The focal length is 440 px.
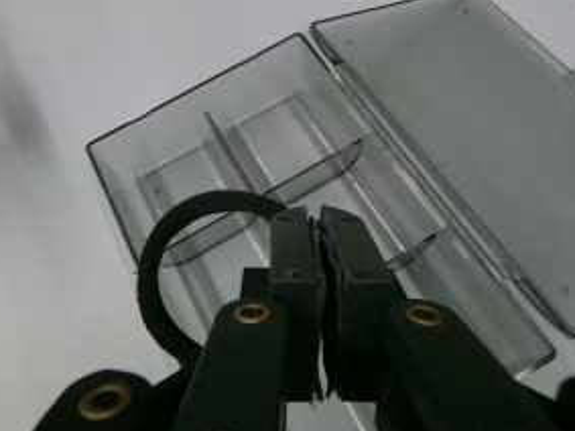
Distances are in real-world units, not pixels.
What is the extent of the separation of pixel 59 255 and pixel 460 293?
21.1 centimetres

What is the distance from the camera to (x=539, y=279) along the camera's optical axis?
0.21 m

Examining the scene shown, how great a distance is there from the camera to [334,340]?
0.08 metres

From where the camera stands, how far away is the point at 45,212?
254mm

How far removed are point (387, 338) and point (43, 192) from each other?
0.25m

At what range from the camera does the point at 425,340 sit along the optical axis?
0.06 metres

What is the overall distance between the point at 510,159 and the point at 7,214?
28.8 centimetres

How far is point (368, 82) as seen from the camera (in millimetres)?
215

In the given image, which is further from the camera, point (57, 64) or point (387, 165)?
point (57, 64)

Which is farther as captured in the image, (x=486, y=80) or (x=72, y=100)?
(x=72, y=100)

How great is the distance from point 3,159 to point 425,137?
10.17 inches

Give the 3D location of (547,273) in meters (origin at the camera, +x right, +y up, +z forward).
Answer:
(0.123, -0.027, 0.214)

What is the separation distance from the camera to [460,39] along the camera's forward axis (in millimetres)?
267

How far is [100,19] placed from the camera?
12.12 inches

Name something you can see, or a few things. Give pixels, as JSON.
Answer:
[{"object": "ring", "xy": [173, 240]}]

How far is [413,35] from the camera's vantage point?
271 millimetres

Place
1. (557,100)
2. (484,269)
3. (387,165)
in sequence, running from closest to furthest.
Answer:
(484,269), (387,165), (557,100)

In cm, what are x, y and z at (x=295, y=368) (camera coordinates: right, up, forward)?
(0.1, -2.6, 7.6)
